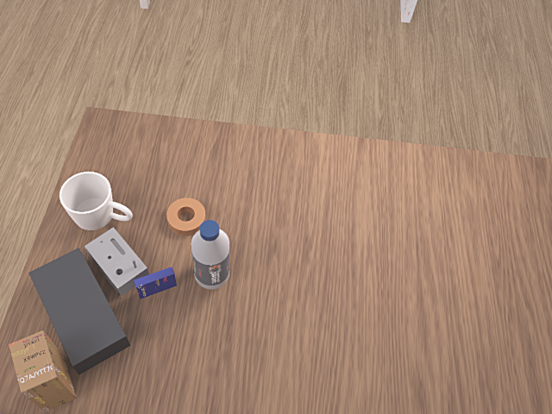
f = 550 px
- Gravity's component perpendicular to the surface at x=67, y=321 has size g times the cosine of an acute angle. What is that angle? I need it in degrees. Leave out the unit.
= 0
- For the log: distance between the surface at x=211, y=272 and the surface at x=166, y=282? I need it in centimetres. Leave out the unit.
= 8.6
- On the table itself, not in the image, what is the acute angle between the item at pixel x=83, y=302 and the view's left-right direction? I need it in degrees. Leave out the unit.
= 55
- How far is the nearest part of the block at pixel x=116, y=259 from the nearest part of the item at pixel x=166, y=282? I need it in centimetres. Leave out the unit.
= 1.1
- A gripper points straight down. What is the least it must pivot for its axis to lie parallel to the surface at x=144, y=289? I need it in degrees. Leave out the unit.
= 1
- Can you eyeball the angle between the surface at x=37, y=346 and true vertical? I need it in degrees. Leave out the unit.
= 90
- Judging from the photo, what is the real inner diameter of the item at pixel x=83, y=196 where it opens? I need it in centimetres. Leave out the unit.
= 8.3
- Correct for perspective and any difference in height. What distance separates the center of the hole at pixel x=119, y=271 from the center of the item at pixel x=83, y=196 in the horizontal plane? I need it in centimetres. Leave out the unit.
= 15.2
